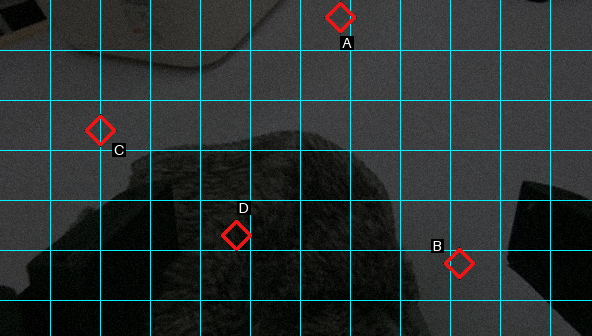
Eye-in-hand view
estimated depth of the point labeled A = 34.8cm.
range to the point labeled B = 16.6cm.
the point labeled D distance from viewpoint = 9.5cm.
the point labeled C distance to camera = 25.7cm.
